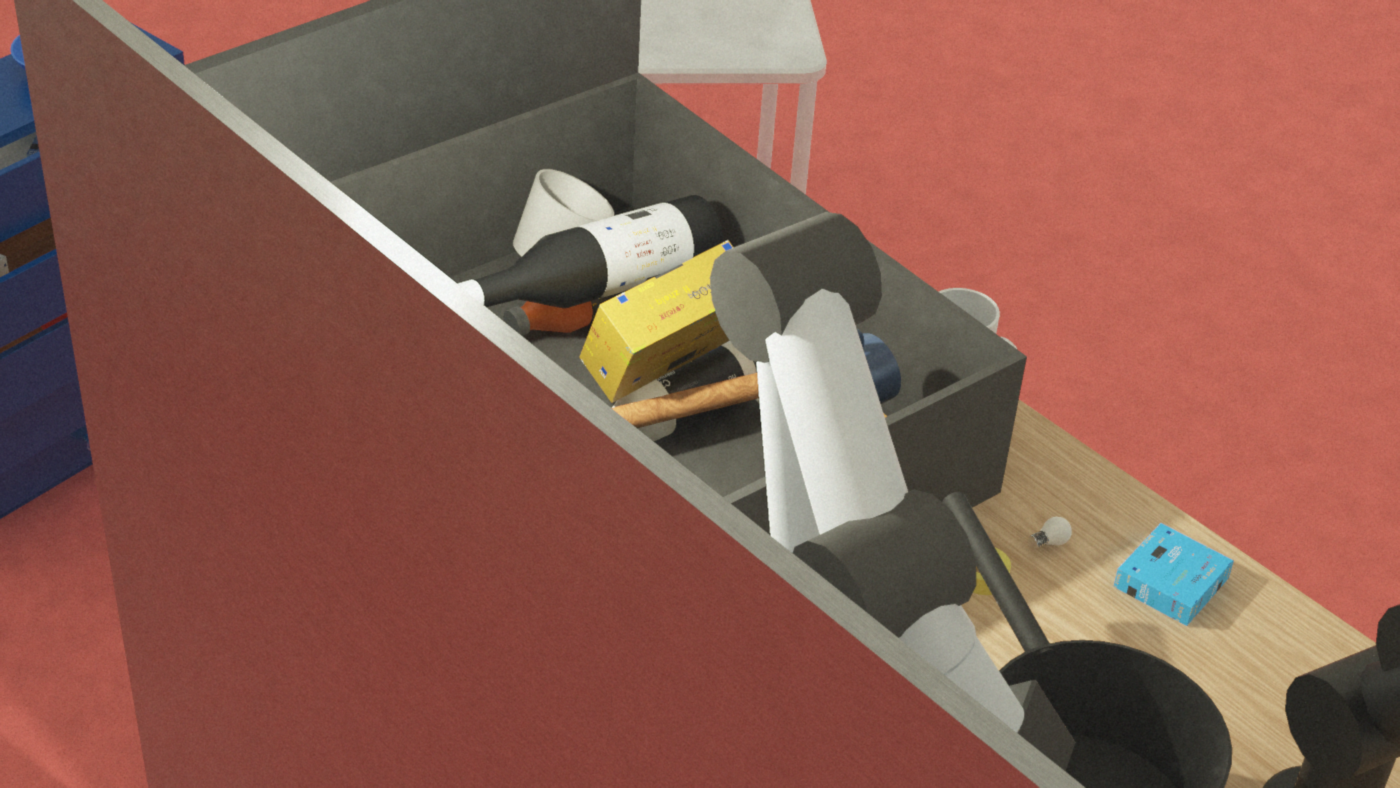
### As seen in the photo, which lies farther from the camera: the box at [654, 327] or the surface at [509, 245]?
The surface at [509, 245].

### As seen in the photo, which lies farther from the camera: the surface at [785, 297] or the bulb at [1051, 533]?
The bulb at [1051, 533].

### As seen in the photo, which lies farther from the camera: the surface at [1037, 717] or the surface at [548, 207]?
The surface at [548, 207].

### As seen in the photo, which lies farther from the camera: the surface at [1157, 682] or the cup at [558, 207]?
The cup at [558, 207].

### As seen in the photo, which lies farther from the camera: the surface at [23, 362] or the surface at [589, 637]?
The surface at [23, 362].

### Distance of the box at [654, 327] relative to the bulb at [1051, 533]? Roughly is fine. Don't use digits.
Forty-two centimetres.

